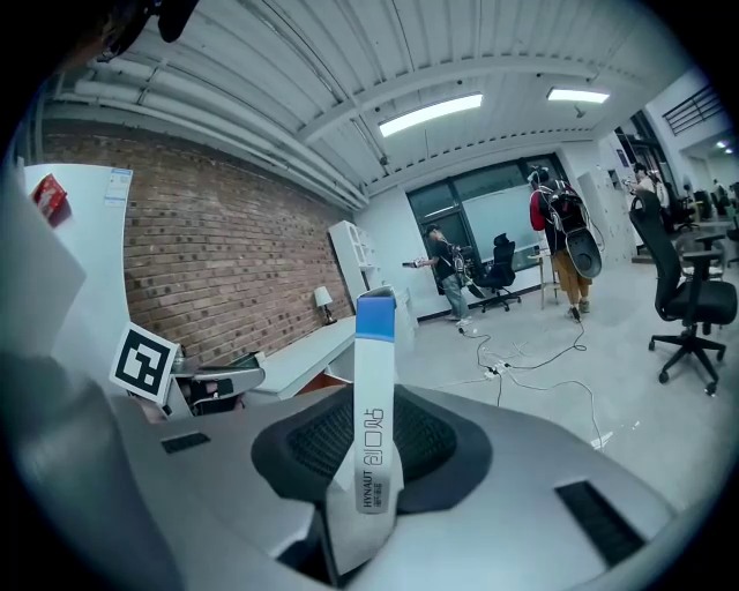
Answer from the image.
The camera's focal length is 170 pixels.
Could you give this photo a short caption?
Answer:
Gripper holding a slim white and blue box
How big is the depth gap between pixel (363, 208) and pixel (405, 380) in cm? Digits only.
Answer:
186
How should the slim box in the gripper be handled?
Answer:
Grip it gently by its sides so it isn't crushed.
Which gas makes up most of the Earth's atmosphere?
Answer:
Nitrogen
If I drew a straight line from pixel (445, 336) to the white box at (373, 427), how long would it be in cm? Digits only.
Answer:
254
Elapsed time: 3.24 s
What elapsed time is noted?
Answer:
3.24 s
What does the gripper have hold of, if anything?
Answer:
A slim white box with a blue end
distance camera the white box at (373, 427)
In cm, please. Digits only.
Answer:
9
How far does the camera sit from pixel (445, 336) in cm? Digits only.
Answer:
236
